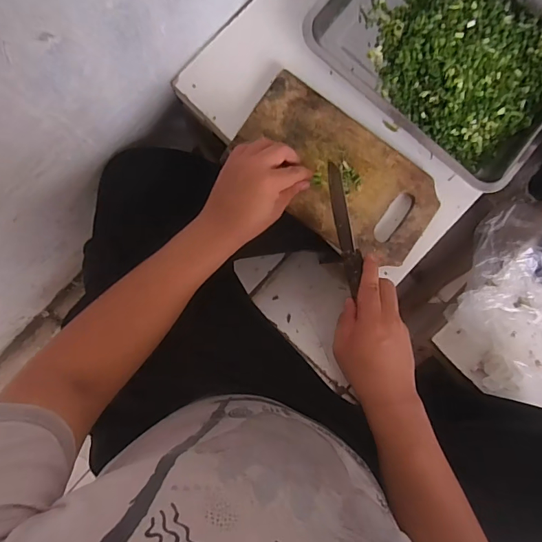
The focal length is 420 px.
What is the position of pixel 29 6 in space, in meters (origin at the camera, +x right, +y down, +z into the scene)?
(-0.172, -0.189, 0.297)

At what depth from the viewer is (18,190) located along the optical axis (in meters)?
0.462

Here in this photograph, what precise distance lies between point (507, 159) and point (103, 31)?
51.8cm

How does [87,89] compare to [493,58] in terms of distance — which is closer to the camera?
[87,89]

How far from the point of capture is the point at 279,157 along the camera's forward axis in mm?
518

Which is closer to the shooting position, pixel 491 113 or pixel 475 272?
pixel 491 113

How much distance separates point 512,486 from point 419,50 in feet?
2.137

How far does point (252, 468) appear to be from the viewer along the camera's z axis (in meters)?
0.326

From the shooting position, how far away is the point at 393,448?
0.444 m

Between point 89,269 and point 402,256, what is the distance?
569mm

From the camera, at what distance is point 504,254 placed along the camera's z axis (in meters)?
0.675

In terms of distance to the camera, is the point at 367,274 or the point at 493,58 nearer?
the point at 367,274

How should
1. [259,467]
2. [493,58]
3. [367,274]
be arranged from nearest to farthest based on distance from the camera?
[259,467], [367,274], [493,58]

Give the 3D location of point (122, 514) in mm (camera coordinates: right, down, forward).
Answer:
(-84, 137, 239)

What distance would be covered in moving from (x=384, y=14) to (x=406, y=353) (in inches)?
18.00

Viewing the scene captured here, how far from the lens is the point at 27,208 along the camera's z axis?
1.658ft

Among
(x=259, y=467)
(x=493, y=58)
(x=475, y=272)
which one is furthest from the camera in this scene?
(x=475, y=272)

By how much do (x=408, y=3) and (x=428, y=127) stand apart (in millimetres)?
174

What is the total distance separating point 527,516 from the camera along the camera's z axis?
632mm

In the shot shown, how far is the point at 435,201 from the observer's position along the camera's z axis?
578 mm

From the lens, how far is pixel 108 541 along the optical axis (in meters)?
0.219

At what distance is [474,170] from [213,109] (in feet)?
1.215

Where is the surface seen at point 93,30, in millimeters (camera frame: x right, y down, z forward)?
(-157, -212, 369)
